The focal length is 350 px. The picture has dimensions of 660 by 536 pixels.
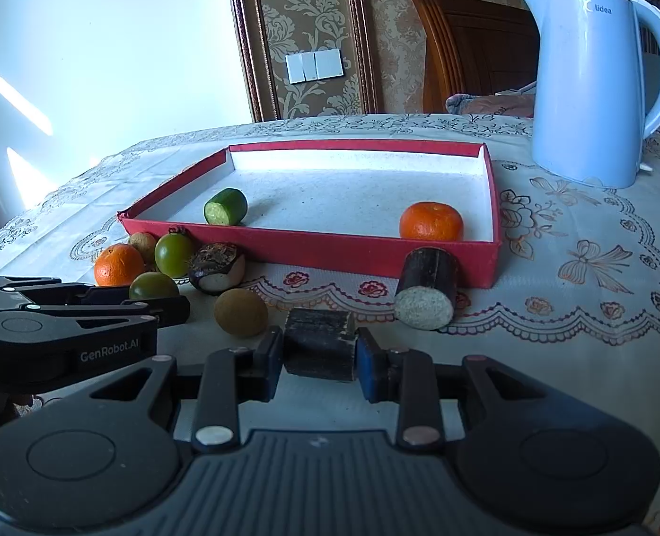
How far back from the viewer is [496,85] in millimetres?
1141

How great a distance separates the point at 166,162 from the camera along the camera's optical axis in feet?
1.82

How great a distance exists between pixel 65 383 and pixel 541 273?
26.7cm

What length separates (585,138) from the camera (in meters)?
0.29

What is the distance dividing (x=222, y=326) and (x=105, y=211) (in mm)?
343

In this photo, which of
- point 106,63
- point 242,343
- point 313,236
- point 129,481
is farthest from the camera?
point 106,63

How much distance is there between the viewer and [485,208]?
28.2cm

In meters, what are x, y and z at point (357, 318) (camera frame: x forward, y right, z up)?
(0.202, 0.016, -0.029)

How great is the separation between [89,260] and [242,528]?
0.36 m

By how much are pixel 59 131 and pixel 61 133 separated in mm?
11

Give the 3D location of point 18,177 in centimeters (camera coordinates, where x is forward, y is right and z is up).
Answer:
(75.0, -97.3, 26.8)

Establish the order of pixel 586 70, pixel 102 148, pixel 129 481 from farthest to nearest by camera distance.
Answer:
pixel 102 148
pixel 586 70
pixel 129 481

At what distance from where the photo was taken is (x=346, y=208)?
0.31 metres

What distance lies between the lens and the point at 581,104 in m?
0.28

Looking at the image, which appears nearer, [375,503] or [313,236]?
[375,503]

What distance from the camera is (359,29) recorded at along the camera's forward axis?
928 millimetres

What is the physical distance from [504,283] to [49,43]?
47.50 inches

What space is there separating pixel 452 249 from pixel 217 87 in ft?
3.12

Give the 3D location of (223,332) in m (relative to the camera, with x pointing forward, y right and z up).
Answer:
(0.204, -0.064, -0.039)

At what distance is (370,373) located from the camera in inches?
3.97

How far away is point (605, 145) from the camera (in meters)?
0.28

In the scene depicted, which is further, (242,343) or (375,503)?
(242,343)
